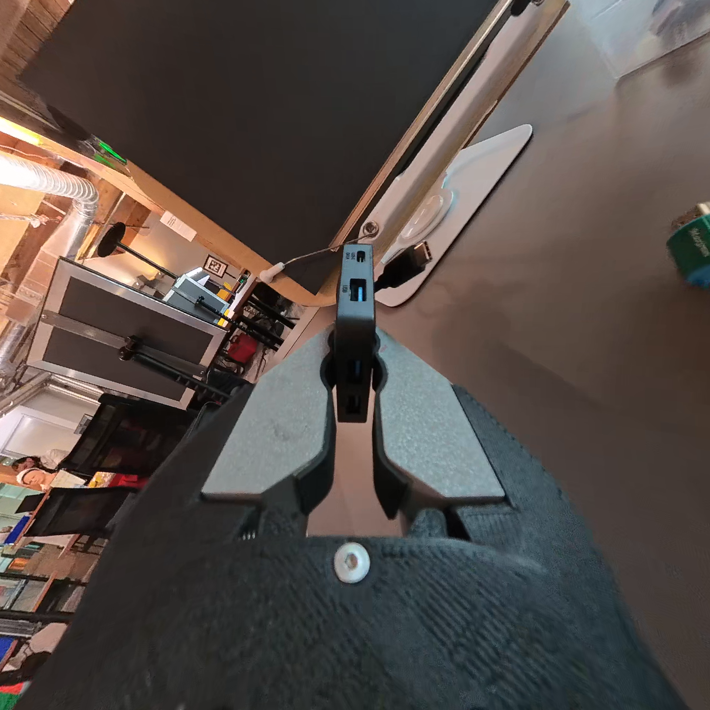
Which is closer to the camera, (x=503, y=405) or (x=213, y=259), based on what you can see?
(x=503, y=405)

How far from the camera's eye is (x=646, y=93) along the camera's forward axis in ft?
0.680

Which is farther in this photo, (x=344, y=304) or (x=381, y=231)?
(x=381, y=231)

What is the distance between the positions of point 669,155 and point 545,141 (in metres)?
0.125

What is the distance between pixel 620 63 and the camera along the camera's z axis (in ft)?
0.744

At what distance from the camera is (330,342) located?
116 millimetres

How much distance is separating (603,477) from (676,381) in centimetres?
4.8

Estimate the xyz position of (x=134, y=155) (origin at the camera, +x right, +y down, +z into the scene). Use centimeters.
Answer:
(-18.2, -16.5, 24.6)

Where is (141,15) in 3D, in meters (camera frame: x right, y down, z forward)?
(-0.197, -0.314, 0.276)

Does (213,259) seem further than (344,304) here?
Yes

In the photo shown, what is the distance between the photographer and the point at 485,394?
184mm

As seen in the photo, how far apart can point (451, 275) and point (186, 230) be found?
196.61 inches

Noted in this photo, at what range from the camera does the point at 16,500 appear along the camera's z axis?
15.481ft

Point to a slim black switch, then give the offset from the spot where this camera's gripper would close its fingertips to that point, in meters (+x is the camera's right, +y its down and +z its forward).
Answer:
(355,307), offset (0.000, -0.001, -0.051)

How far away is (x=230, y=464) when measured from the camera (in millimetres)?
70

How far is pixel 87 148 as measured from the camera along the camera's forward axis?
3585 millimetres

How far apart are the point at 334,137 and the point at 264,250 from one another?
10.0 cm

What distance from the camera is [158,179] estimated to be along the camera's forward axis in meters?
0.242
